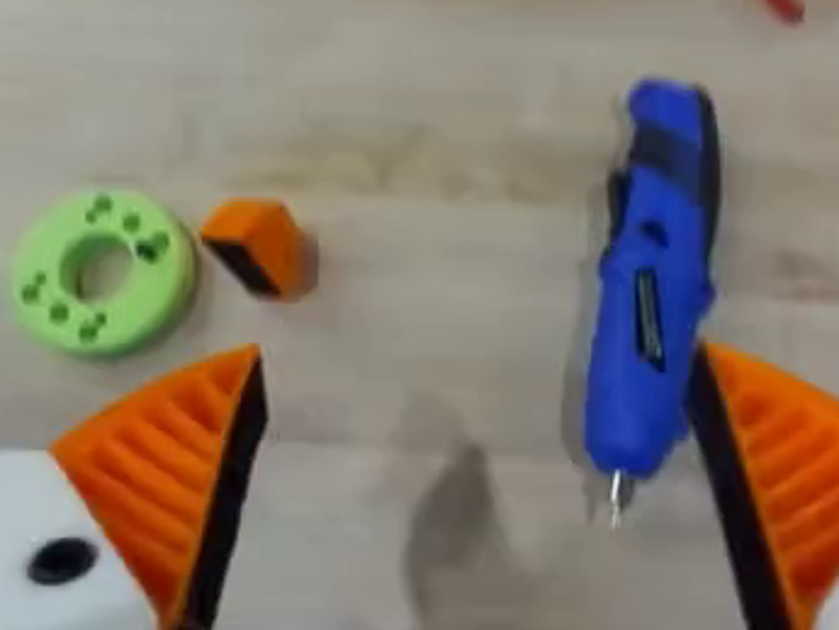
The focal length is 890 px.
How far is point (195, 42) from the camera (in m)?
0.51
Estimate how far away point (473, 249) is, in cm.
46.2
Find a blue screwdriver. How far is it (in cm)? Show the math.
Pixel: (662, 195)
Edge pixels: (635, 482), (677, 83)
Apparent size = √((677 - 635)² + (482 - 83)²) = 401 px
Physical size ≈ 20.1 cm
Depth = focal length × physical size / apparent size = 890 × 20.1 / 401 = 44.6 cm
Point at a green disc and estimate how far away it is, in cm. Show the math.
Pixel: (100, 222)
Edge pixels: (18, 315), (185, 231)
Apparent size = √((185 - 18)² + (315 - 231)²) = 187 px
Physical size ≈ 9.1 cm
Depth = focal length × physical size / apparent size = 890 × 9.1 / 187 = 43.3 cm
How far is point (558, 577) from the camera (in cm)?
41.4
